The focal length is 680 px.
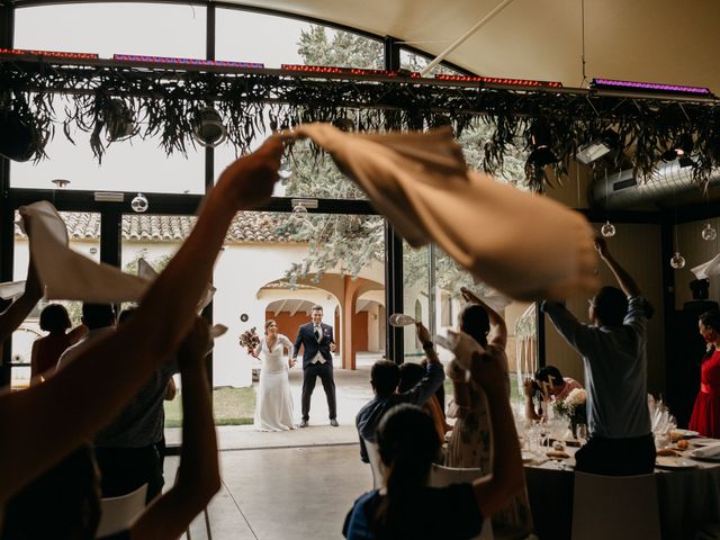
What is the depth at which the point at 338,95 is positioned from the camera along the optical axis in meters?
5.47

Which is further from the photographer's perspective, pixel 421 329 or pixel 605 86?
pixel 605 86

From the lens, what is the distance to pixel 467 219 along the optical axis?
0.71m

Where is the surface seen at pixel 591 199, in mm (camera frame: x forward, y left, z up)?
(9438, -3199, 973)

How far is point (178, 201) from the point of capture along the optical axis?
24.8ft

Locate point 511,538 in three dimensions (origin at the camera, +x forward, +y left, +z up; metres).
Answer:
(3.26, -0.72, -1.28)

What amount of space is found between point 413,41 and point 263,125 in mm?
3510

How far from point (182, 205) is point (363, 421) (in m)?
4.96

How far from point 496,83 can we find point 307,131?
5.00m

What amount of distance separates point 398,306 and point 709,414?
3484 millimetres

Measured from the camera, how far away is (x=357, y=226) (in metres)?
9.92

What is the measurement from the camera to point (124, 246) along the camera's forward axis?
24.7 ft

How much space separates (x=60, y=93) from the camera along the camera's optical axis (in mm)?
5078

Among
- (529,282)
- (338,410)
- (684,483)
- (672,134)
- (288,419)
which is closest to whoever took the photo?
(529,282)

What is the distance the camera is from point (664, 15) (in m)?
6.15

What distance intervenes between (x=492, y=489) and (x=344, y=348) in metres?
16.7

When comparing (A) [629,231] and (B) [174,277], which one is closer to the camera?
(B) [174,277]

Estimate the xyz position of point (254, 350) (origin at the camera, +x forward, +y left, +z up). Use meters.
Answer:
(10.52, 1.62, -1.24)

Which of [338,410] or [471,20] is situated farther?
[338,410]

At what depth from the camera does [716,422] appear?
5637 millimetres

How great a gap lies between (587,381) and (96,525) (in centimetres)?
261

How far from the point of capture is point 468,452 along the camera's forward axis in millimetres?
3279

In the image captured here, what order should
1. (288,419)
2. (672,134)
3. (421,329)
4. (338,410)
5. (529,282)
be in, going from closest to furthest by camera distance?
(529,282) → (421,329) → (672,134) → (288,419) → (338,410)
